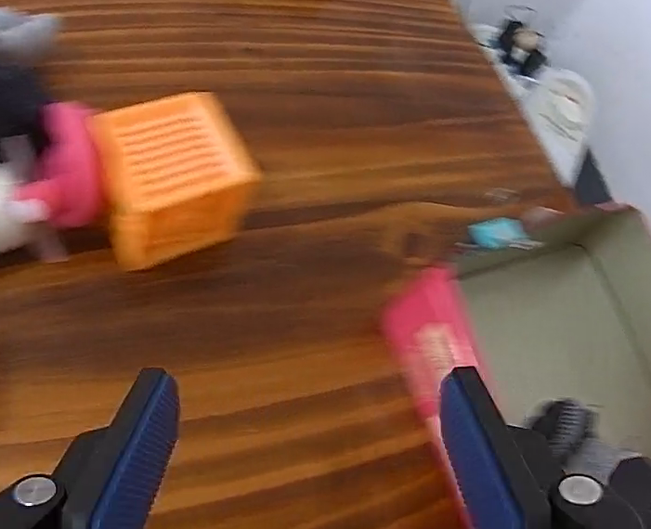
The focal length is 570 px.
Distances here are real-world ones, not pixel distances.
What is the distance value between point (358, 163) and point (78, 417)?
0.694 ft

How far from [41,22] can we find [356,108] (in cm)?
20.1

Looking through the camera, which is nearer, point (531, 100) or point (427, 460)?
point (427, 460)

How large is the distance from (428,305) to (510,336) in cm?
8.9

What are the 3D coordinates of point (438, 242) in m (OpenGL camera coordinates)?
(0.066, 0.012, -0.330)

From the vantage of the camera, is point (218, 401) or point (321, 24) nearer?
point (218, 401)

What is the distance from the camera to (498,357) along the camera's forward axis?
0.997ft

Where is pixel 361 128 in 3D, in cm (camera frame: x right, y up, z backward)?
(2.3, 8.5, -35.1)

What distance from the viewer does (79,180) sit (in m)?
0.23

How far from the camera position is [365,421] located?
0.26m

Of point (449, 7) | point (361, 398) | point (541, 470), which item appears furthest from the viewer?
point (449, 7)

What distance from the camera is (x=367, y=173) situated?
336 mm

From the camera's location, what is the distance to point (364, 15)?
411 mm

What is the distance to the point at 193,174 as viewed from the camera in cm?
23.3

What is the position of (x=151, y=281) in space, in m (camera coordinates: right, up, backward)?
(-0.081, -0.009, -0.259)

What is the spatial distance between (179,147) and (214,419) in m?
0.12

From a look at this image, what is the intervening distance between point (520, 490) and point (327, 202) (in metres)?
0.25

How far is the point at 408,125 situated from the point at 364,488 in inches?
9.09

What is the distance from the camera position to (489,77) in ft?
1.41

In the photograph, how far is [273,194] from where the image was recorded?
306 mm

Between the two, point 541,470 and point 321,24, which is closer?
point 541,470

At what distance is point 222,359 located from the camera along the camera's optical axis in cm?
25.5

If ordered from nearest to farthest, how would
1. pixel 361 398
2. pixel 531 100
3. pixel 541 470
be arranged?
pixel 541 470, pixel 361 398, pixel 531 100
